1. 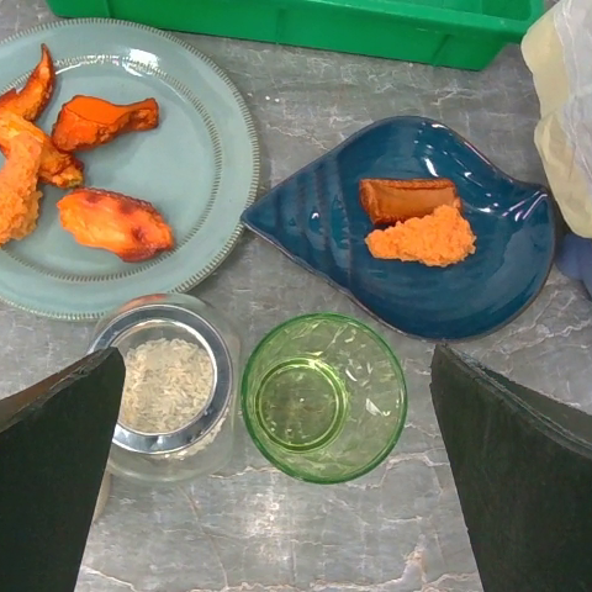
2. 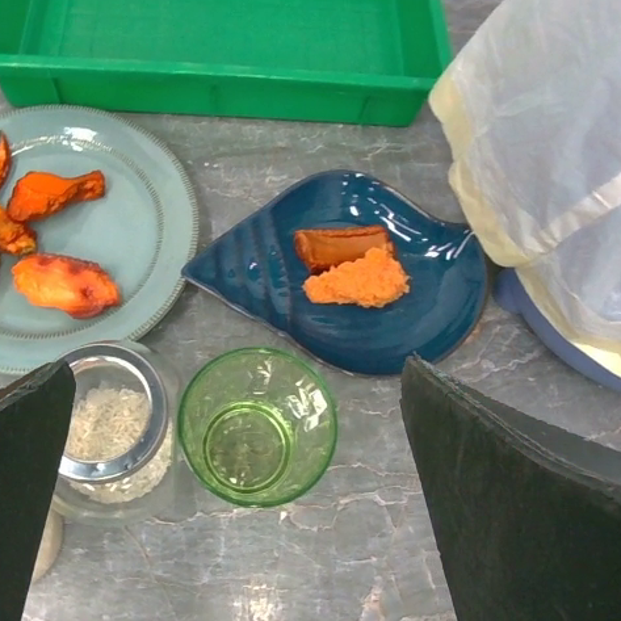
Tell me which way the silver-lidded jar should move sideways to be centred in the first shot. Right
